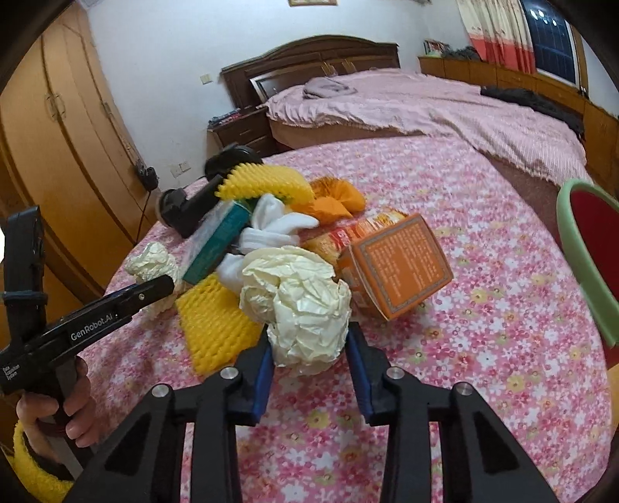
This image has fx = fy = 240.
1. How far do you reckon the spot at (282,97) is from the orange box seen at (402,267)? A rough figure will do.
1926 millimeters
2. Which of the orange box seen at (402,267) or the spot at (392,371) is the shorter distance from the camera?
the spot at (392,371)
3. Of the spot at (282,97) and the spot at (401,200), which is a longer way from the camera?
the spot at (282,97)
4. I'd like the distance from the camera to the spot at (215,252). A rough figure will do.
195 millimeters
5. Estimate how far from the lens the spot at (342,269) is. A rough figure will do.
133 millimeters
